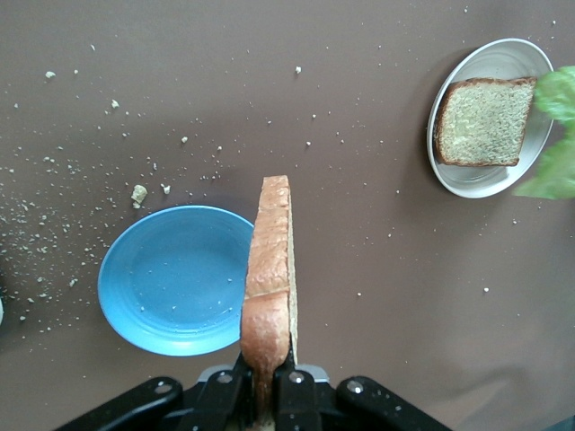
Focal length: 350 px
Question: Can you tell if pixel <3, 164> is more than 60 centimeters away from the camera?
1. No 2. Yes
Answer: 1

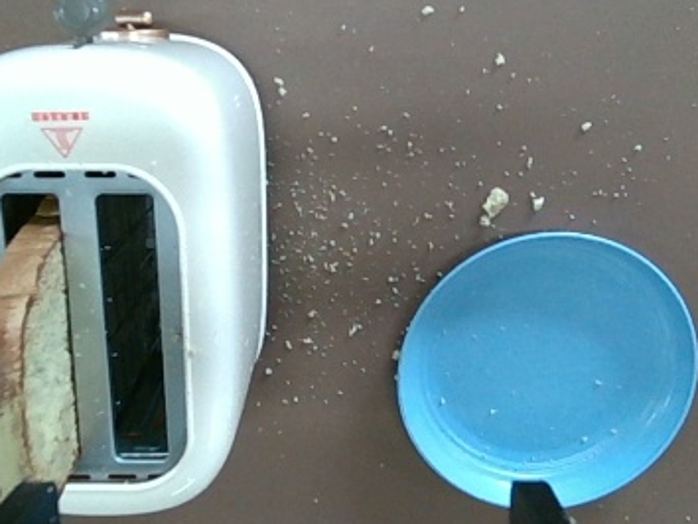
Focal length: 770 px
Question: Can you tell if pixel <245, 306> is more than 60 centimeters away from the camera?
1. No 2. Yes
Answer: 1

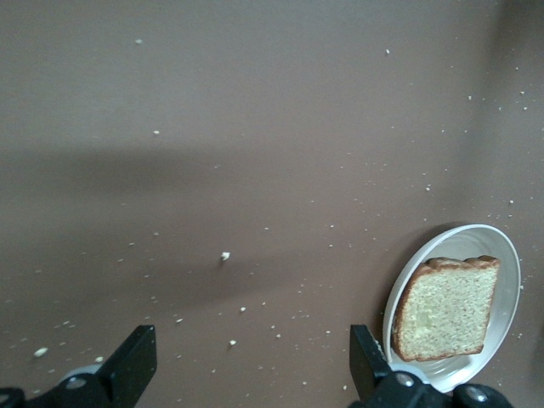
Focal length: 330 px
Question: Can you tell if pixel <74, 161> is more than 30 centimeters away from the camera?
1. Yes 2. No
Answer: 2

